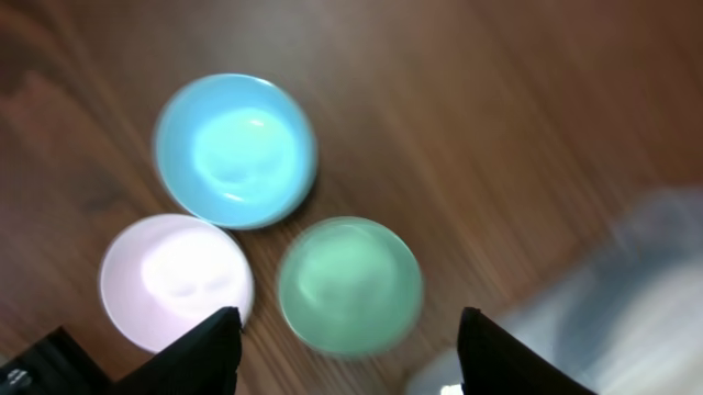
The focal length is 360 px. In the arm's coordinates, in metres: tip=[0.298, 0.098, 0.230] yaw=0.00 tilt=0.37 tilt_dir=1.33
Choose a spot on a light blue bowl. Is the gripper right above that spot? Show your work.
Light blue bowl: at (235, 138)
Where the gripper would land: (327, 209)
Offset right in the picture ≈ -0.083 m
Offset up in the picture ≈ 0.064 m
Picture right, in the arm's axes = (cos(yaw), sin(yaw)) = (cos(0.00), sin(0.00)) = (1.000, 0.000)
Picture up, in the arm's axes = (-sin(yaw), cos(yaw)) = (0.000, 1.000)
Move = offset right · picture right + offset up · picture up = -0.083 · (1.000, 0.000) + 0.064 · (0.000, 1.000) = (-0.083, 0.064) m
Goal = tip + move = (0.298, 0.098) + (-0.083, 0.064) = (0.215, 0.162) m
Distance to move = √((-0.083)² + 0.064²) = 0.105 m
Lined up (within 0.02 m)? 0.105 ≥ 0.02, so no
